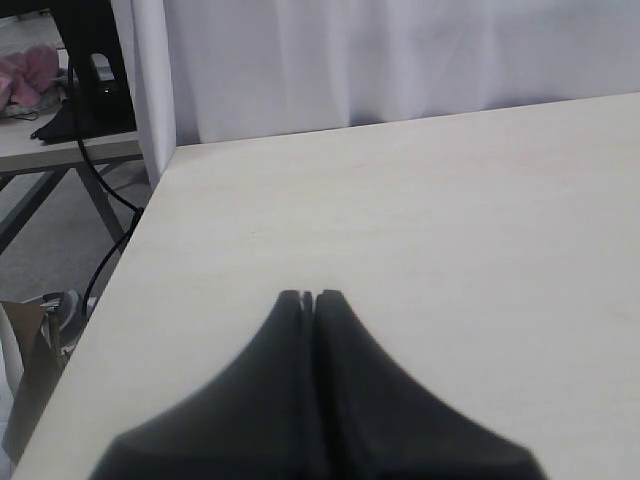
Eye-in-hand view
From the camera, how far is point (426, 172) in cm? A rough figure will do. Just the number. 55
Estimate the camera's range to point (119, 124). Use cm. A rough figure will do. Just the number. 78
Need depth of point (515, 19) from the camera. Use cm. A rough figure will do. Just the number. 64
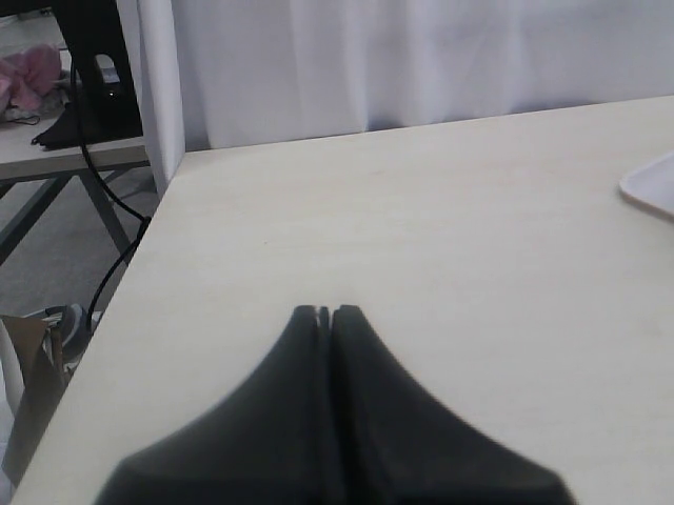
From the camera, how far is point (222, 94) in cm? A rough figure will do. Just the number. 65
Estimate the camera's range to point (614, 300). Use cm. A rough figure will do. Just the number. 36
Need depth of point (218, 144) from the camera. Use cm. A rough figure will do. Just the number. 68
